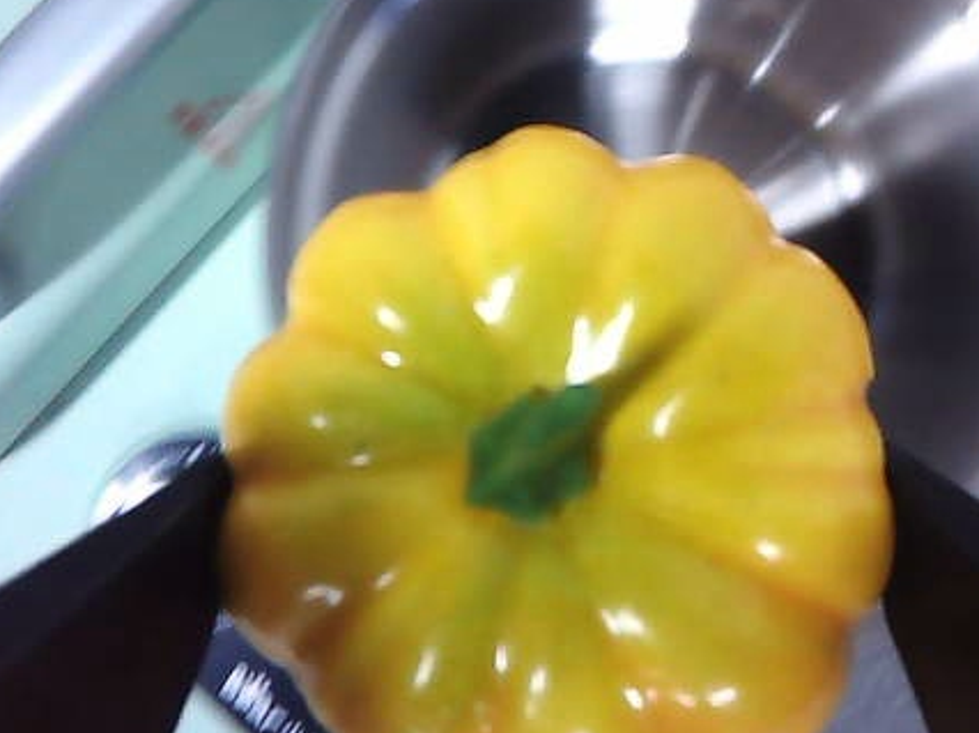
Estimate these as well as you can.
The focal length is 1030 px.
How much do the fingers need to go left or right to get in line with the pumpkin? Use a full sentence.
Lining my fingers up with the pumpkin takes a sideways move of 1 mm right.
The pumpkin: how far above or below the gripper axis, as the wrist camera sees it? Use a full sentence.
To bring the jaws onto the pumpkin vertically in the wrist view, the gripper should travel 9 mm up.
